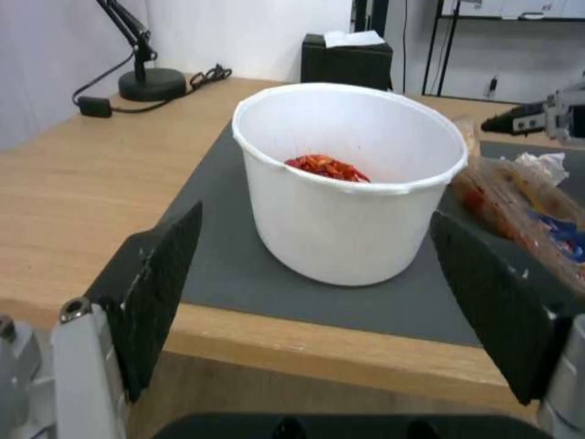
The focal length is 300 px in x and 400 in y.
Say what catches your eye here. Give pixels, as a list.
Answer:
- bowl (347, 183)

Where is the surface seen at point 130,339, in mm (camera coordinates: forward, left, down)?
(76, 42, 23)

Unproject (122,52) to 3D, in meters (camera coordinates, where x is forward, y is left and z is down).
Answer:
(0.783, 0.455, -0.335)

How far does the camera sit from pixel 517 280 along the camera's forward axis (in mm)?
81

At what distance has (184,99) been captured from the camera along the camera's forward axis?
0.654m

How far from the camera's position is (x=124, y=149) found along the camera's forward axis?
0.461m

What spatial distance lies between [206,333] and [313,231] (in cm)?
10.7

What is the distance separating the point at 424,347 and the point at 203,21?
0.818m

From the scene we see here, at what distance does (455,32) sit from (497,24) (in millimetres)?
350

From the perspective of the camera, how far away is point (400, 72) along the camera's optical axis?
9.330 ft

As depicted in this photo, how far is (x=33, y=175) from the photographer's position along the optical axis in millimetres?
396

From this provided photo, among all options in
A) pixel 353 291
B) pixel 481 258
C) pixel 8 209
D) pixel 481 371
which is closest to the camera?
pixel 481 258

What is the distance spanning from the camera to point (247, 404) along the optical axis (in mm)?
1007

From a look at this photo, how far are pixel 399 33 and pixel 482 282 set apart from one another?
3.058m

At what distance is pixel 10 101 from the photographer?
2.862 feet

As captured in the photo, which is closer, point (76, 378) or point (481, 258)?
point (76, 378)

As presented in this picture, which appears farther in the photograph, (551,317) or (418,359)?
(418,359)

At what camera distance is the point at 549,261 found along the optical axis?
27.8 centimetres
